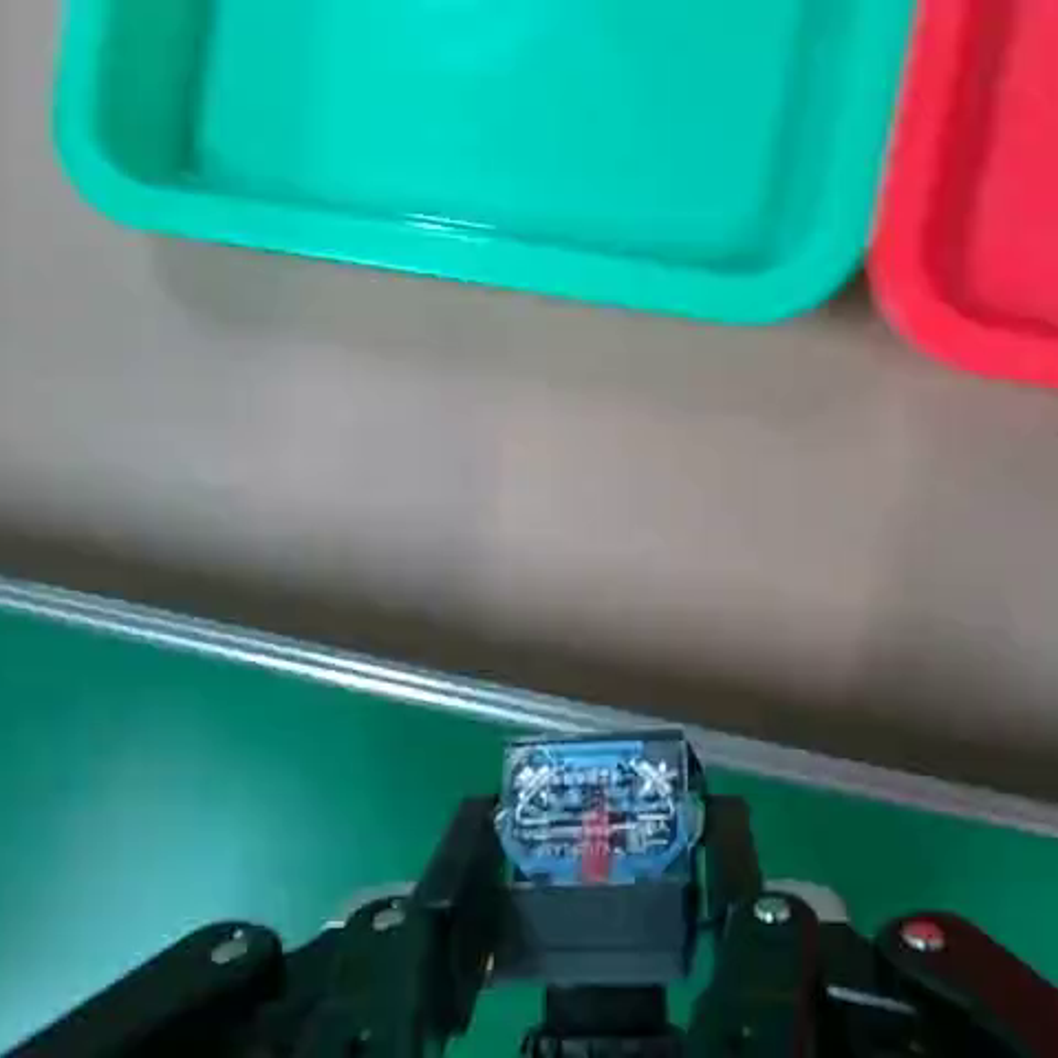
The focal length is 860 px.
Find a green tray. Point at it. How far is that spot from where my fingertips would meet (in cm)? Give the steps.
Where the fingertips would meet: pixel (608, 832), depth ≈ 15.6 cm
Green tray: pixel (668, 155), depth ≈ 27.6 cm
Forward = object depth − fingertip depth = 27.6 − 15.6 = 12.0 cm
Right of the fingertips ≈ 1.3 cm
Down from the fingertips ≈ -17.7 cm
Distance = √(forward² + right² + down²) = √(12.0² + 1.3² + (-17.7)²) = 21.4 cm
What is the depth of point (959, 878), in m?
0.205
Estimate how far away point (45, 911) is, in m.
0.233
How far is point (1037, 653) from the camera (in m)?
0.267
